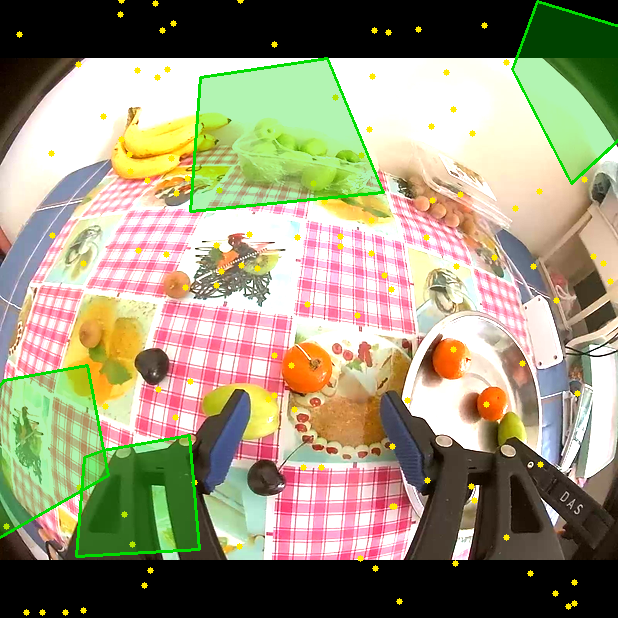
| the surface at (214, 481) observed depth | 6.3 cm |
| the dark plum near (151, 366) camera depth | 14.7 cm |
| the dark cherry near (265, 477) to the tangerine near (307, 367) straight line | 8.3 cm |
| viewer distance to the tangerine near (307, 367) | 15.8 cm |
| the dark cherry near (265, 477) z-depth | 13.6 cm |
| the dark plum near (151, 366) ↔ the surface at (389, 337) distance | 20.5 cm |
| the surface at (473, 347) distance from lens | 22.5 cm |
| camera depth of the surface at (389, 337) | 21.4 cm |
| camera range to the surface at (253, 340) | 19.0 cm |
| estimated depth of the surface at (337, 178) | 24.8 cm |
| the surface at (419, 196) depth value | 30.2 cm |
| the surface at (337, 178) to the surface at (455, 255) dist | 19.4 cm |
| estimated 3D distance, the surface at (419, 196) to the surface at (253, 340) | 32.7 cm |
